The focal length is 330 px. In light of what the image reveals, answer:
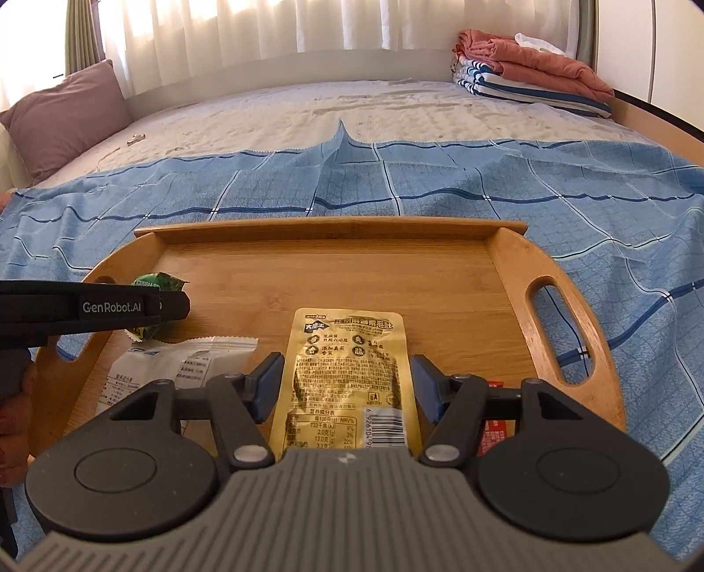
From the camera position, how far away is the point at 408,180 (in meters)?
0.362

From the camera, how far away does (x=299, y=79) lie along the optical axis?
118.9cm

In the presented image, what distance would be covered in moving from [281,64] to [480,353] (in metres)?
1.397

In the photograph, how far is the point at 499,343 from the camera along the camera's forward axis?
0.186m

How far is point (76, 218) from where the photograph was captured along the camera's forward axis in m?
0.370

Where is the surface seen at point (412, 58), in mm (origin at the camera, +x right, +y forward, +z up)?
(263, 1114, 919)

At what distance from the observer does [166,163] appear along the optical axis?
498mm

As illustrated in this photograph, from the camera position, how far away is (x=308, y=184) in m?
0.358

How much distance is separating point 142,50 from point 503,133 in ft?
5.101

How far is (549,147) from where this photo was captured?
1.550 ft

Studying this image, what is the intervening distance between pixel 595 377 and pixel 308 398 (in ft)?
0.487

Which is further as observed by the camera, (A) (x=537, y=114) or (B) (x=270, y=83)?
(B) (x=270, y=83)

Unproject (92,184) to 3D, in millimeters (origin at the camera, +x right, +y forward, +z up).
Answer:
(-522, 498, 196)

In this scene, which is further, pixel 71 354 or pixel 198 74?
pixel 198 74

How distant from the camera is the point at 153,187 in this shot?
41.6 cm

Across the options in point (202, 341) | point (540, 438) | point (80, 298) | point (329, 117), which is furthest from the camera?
point (329, 117)

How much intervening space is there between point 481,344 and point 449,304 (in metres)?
0.038

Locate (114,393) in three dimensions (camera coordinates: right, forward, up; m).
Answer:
(-0.122, 0.131, -0.058)

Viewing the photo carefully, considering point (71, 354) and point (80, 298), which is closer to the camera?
point (80, 298)

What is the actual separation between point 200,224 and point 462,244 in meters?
0.232

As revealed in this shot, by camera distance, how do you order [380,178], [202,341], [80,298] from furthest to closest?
[380,178] → [202,341] → [80,298]

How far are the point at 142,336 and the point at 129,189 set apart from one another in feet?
1.314

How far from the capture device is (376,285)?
230 mm
